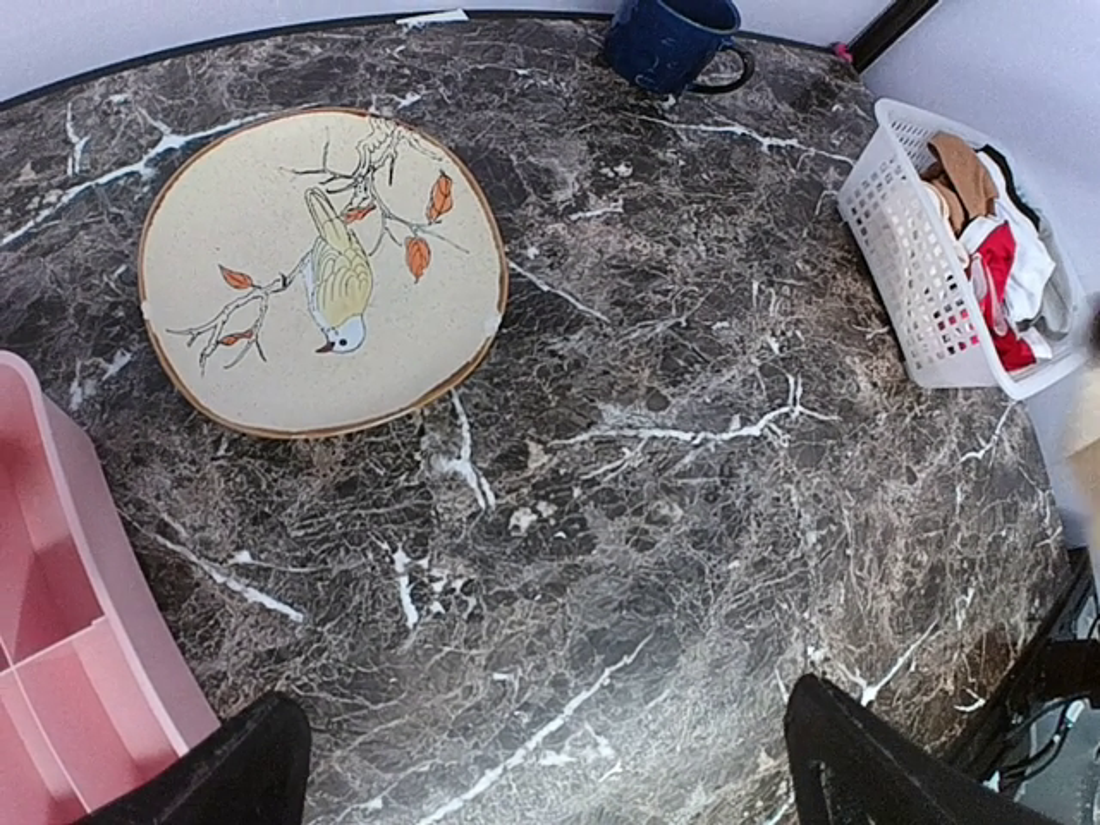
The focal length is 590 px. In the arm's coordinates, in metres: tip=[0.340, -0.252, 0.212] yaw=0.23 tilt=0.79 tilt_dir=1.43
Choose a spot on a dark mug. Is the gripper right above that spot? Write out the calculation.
Dark mug: at (662, 42)
Spot straight below the gripper: (409, 641)
Gap right in the picture ≈ 0.147 m
Gap up in the picture ≈ 0.401 m
Picture right, in the arm's axes = (cos(yaw), sin(yaw)) = (cos(0.23), sin(0.23)) = (0.974, 0.228)
Picture up, in the arm's axes = (-sin(yaw), cos(yaw)) = (-0.228, 0.974)
Move = gap right × picture right + gap up × picture up = 0.147 × (0.974, 0.228) + 0.401 × (-0.228, 0.974) = (0.052, 0.424) m
Target = tip + move = (0.340, -0.252) + (0.052, 0.424) = (0.392, 0.172) m
Length of the move = √(0.052² + 0.424²) = 0.427 m
Lined up (within 0.02 m)? 0.427 ≥ 0.02, so no
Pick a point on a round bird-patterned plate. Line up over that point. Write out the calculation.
Round bird-patterned plate: at (327, 267)
Spot straight below the gripper: (409, 641)
Gap right in the picture ≈ -0.055 m
Gap up in the picture ≈ 0.190 m
Picture right, in the arm's axes = (cos(yaw), sin(yaw)) = (cos(0.23), sin(0.23)) = (0.974, 0.228)
Picture up, in the arm's axes = (-sin(yaw), cos(yaw)) = (-0.228, 0.974)
Move = gap right × picture right + gap up × picture up = -0.055 × (0.974, 0.228) + 0.190 × (-0.228, 0.974) = (-0.097, 0.173) m
Target = tip + move = (0.340, -0.252) + (-0.097, 0.173) = (0.243, -0.079) m
Length of the move = √((-0.097)² + 0.173²) = 0.198 m
Already lined up (within 0.02 m)? 0.198 ≥ 0.02, so no
